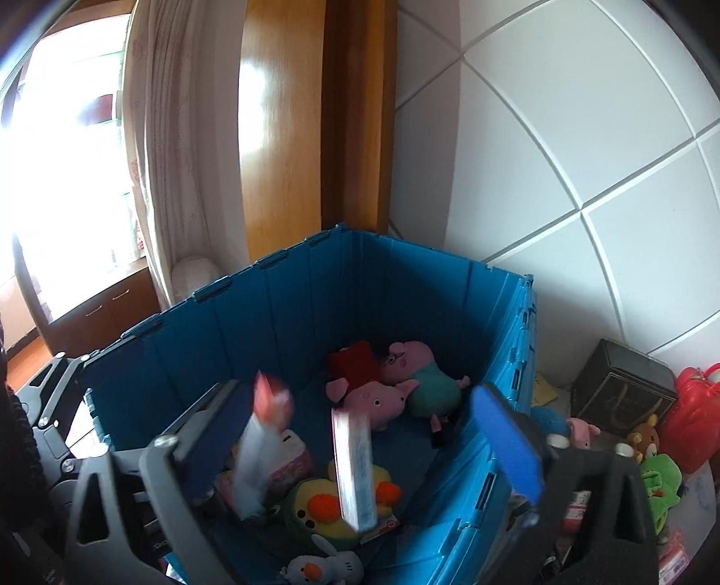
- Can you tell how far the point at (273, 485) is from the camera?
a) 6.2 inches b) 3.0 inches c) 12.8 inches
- c
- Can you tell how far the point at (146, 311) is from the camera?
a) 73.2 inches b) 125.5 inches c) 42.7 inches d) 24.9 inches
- c
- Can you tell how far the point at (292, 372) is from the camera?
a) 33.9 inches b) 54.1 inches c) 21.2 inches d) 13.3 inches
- c
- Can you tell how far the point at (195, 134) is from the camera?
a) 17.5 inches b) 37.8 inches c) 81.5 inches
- b
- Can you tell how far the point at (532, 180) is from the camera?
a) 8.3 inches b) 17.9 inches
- b
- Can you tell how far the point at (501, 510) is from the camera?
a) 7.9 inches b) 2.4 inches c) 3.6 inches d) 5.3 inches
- d
